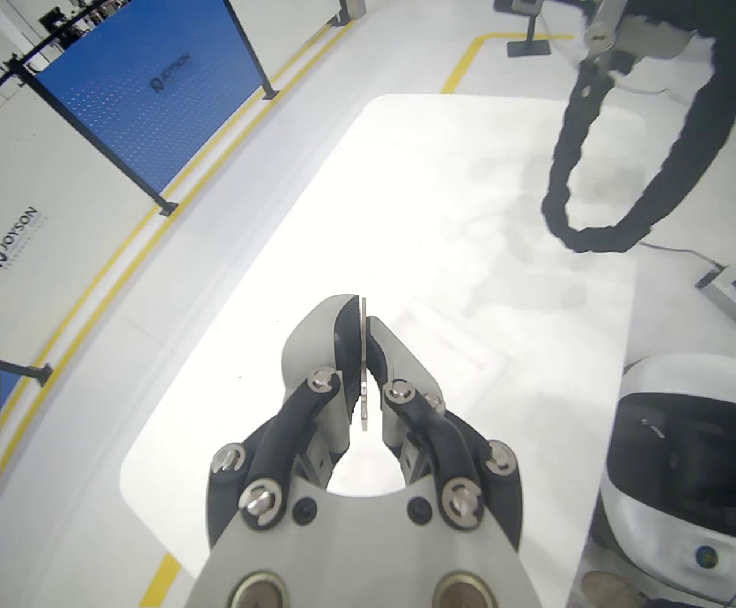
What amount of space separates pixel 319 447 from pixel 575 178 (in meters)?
0.577

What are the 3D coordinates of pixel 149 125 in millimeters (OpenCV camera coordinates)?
(-1590, -1413, 1904)

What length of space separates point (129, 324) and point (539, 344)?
2334mm

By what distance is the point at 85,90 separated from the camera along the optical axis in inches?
59.15

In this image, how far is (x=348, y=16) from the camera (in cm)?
283.2

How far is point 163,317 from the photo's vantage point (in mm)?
1743

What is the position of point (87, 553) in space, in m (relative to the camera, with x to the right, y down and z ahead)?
(-1.434, 1.220, 1.222)

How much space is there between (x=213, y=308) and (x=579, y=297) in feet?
5.806

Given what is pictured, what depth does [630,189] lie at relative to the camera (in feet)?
1.329

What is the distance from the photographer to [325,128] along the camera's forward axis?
2.135 metres

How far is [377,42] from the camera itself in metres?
2.547

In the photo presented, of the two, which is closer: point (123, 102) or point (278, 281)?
point (278, 281)

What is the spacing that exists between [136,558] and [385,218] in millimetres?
1852

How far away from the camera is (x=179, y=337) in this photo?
5.356 ft

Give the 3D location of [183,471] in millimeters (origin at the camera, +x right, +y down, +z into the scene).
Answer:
(-268, 228, 389)

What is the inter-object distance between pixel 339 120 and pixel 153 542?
288.6 centimetres

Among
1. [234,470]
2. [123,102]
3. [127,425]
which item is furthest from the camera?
[123,102]

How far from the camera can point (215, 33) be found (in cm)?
200.6

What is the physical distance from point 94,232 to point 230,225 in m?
0.996

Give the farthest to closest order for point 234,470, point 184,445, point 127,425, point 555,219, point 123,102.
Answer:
1. point 123,102
2. point 127,425
3. point 184,445
4. point 555,219
5. point 234,470

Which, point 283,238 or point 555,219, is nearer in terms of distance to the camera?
point 555,219

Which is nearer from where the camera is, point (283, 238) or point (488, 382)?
point (488, 382)

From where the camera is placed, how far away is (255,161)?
221.2 centimetres
